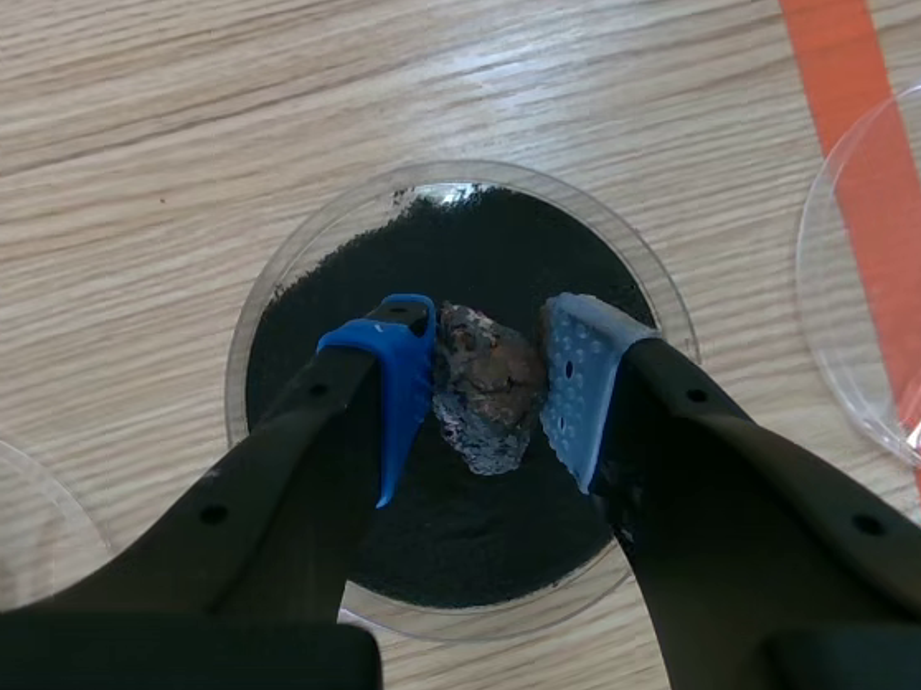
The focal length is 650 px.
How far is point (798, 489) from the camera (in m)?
0.078
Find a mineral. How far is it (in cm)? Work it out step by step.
Location: (489, 395)
Endpoints: (434, 385), (541, 395)
Span in the image = sqrt((541 - 434)^2 + (395 - 385)^2) = 107 px
Physical span: about 2.3 cm
Depth = focal length * physical span / span in the image = 650 * 2.3 / 107 = 14.0 cm
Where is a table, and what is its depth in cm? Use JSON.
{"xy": [96, 114], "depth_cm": 13.3}
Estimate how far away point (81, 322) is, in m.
0.130
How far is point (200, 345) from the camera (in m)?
0.132
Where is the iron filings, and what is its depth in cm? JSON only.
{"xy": [441, 535], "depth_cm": 13.0}
